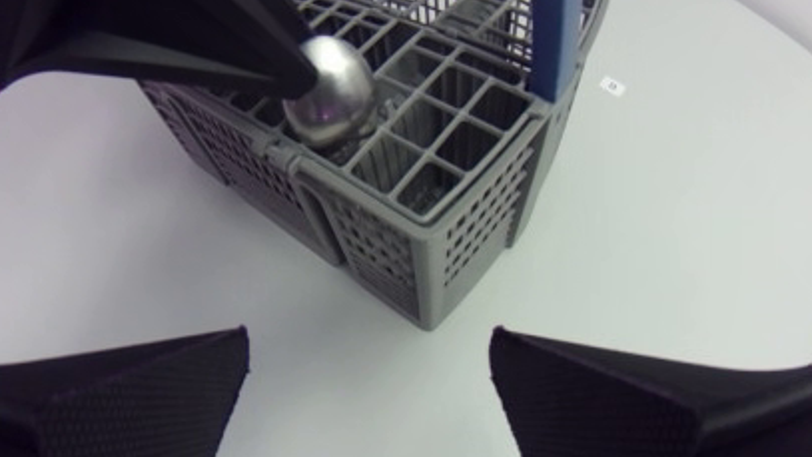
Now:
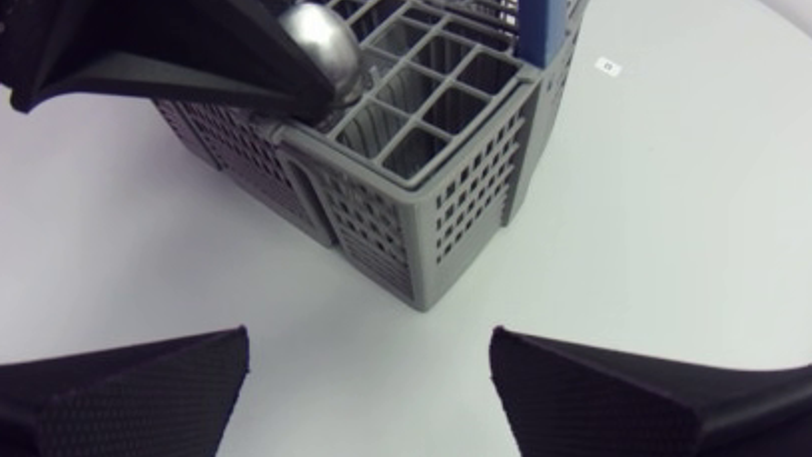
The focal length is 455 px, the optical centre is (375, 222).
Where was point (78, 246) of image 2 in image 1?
[83, 253]
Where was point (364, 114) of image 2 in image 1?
[378, 147]
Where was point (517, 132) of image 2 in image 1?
[525, 162]
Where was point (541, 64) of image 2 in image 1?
[552, 99]
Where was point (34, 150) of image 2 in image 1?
[37, 154]
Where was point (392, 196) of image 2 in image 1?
[405, 230]
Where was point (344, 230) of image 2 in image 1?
[353, 252]
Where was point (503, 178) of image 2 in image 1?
[510, 204]
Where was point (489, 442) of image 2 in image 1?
[490, 455]
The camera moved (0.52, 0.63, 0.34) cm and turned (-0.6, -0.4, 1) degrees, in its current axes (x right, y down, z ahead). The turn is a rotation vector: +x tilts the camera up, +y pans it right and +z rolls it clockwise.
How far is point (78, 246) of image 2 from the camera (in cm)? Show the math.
In image 1: (83, 253)
Lens distortion: too large to triangulate
Depth by eye ≈ 27.8 cm
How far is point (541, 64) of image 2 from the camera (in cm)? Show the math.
In image 1: (552, 99)
Lens distortion: too large to triangulate
Depth by eye ≈ 13.4 cm
